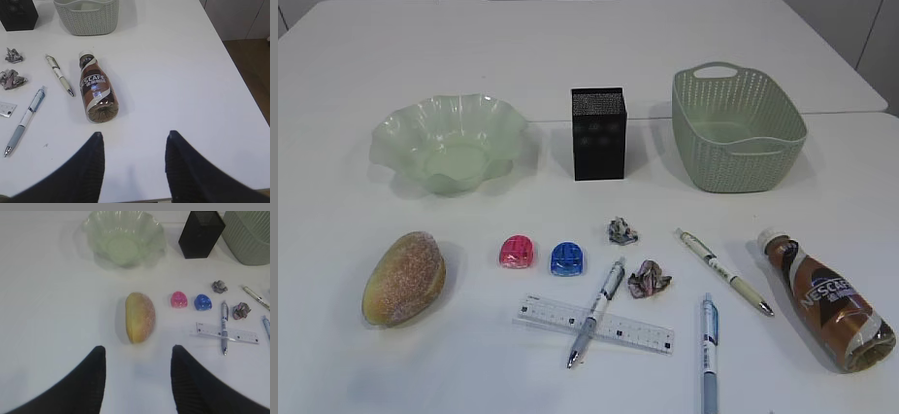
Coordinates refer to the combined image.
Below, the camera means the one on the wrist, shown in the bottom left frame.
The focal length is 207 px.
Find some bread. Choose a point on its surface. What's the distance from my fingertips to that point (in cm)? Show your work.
Where the fingertips would meet: at (139, 360), depth: about 12.0 cm
Bread: at (140, 317), depth: about 40.0 cm
Forward = object depth - fingertip depth = 40.0 - 12.0 = 28.0 cm
Right of the fingertips: about 0.7 cm
Down from the fingertips: about -0.9 cm
Total distance = sqrt(forward^2 + right^2 + down^2) = sqrt(28.0^2 + 0.7^2 + (-0.9)^2) = 28.0 cm
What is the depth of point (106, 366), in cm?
39.9
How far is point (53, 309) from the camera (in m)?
0.447
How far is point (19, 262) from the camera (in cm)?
50.0
